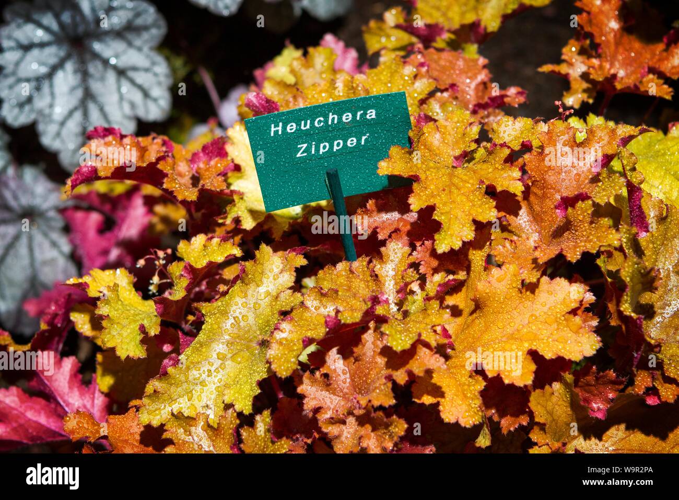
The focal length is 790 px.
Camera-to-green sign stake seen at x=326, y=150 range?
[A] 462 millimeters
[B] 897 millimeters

[A] 462 millimeters

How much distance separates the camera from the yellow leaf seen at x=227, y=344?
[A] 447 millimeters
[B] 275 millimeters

[A] 447 millimeters

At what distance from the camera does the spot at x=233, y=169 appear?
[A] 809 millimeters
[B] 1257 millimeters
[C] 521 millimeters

[C] 521 millimeters

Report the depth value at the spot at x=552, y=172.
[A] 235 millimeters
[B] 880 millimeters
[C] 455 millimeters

[C] 455 millimeters

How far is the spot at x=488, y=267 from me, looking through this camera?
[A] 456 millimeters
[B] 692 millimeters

[A] 456 millimeters

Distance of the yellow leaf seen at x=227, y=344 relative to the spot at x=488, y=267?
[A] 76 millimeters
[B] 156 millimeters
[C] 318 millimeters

[B] 156 millimeters

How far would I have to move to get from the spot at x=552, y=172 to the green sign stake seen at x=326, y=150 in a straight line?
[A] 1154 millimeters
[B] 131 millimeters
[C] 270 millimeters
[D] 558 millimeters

[B] 131 millimeters

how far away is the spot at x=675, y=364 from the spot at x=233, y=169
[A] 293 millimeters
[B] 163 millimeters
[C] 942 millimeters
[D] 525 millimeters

[A] 293 millimeters

